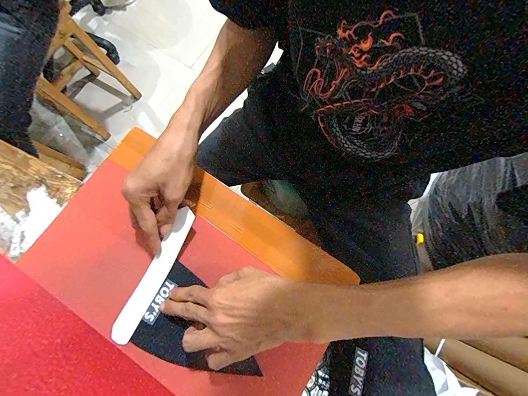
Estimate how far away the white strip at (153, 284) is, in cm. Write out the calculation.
Edges: (191, 211), (116, 343)
True span ≈ 18.9 cm
Span in pixels = √((191 - 116)² + (343 - 211)²) = 152 px
Focal length ≈ 250 px
Depth = focal length · true span / span in pixels = 250 · 18.9 / 152 = 31.1 cm
